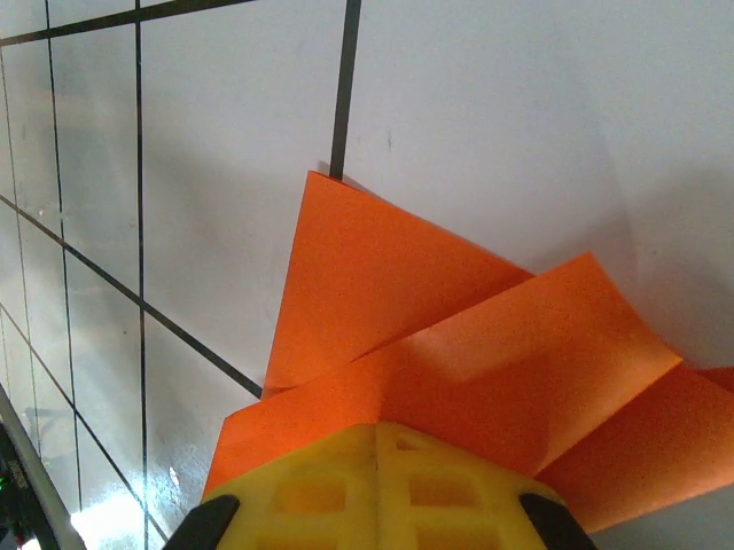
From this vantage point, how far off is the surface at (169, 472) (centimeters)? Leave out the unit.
17.8
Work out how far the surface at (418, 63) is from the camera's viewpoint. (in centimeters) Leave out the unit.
7.8
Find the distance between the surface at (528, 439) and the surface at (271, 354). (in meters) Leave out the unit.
0.069
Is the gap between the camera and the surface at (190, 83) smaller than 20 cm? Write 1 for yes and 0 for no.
1
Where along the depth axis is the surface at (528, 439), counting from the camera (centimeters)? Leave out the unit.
6.9
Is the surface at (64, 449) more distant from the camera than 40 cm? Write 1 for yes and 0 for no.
0
